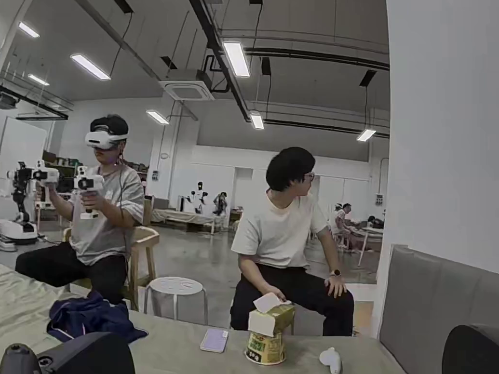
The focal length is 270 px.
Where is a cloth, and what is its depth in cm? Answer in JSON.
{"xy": [273, 235], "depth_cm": 140.0}
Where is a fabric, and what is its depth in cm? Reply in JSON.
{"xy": [57, 266], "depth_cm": 105.4}
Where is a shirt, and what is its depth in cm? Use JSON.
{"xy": [96, 238], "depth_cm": 120.5}
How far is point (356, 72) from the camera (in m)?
7.810
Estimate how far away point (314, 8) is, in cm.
516.0
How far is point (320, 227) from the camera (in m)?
1.586
